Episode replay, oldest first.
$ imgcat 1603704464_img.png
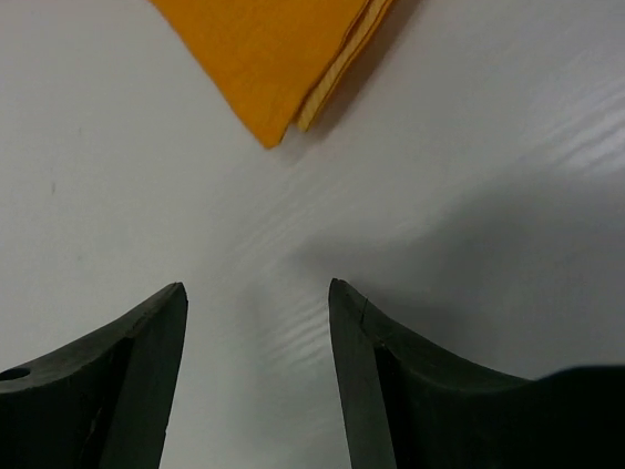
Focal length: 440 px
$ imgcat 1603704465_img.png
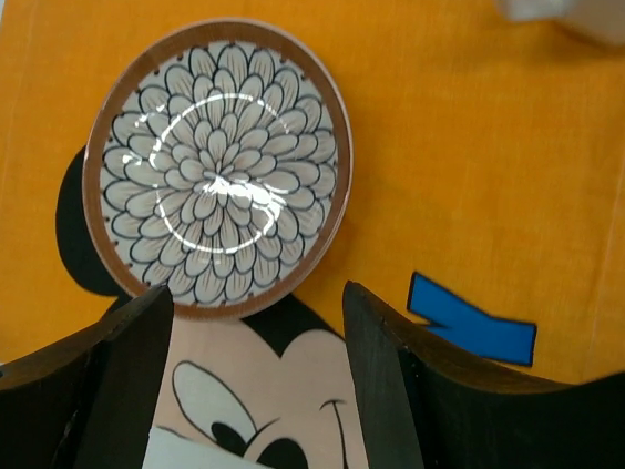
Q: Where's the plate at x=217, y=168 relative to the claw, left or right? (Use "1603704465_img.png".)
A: left
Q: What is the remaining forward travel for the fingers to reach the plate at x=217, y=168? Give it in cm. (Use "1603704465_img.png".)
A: 16.3
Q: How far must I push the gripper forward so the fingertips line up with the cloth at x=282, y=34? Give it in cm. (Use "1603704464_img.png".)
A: 8.8
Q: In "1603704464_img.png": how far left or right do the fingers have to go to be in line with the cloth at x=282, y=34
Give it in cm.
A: right by 0.9
